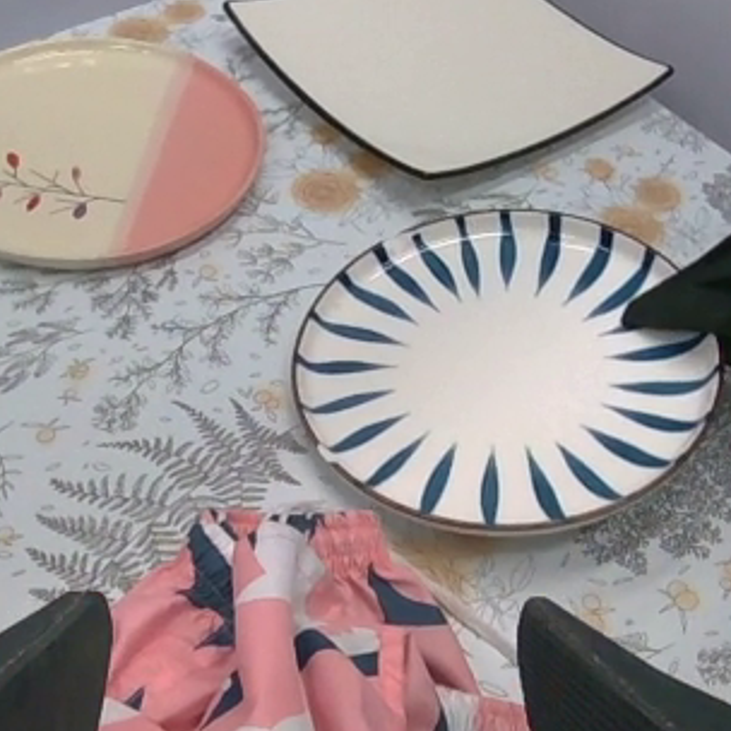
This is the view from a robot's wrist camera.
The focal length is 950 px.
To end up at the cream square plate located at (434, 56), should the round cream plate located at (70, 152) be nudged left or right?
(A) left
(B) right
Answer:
B
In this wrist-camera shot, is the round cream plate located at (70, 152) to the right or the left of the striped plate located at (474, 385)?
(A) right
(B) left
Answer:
B
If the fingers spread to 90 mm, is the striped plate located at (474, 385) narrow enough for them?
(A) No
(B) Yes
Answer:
A
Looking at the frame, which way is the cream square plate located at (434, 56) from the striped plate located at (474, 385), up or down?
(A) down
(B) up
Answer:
B
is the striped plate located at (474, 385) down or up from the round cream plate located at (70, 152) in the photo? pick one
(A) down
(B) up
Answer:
A
